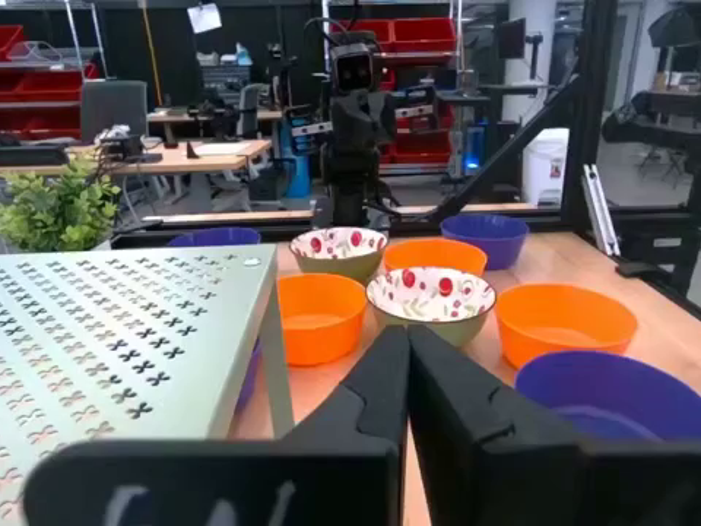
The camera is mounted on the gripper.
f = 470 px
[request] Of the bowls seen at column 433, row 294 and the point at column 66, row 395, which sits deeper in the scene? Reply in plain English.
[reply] Between the bowls seen at column 433, row 294 and the point at column 66, row 395, the greater distance from the camera belongs to the bowls seen at column 433, row 294.
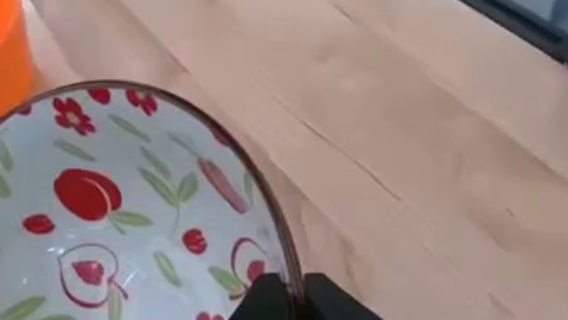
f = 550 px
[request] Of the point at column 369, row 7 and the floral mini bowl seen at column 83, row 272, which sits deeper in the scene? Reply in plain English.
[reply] Between the point at column 369, row 7 and the floral mini bowl seen at column 83, row 272, the greater distance from the camera belongs to the point at column 369, row 7.
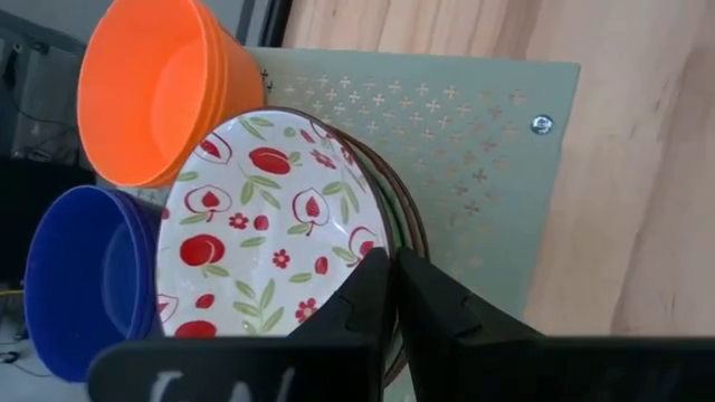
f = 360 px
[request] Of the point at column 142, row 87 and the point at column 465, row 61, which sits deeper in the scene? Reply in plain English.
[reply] Between the point at column 142, row 87 and the point at column 465, row 61, the greater distance from the camera belongs to the point at column 142, row 87.
